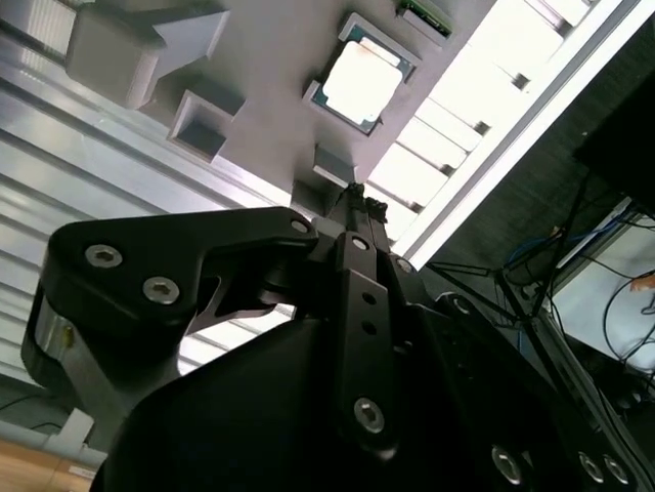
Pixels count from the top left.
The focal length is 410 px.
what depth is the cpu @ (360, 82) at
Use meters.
About 0.269 m

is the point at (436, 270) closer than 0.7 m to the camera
No

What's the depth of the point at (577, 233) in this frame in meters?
About 1.244 m

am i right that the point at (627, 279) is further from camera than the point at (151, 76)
Yes

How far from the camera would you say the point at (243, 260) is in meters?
About 0.101 m

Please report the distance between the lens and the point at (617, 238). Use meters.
About 1.156 m

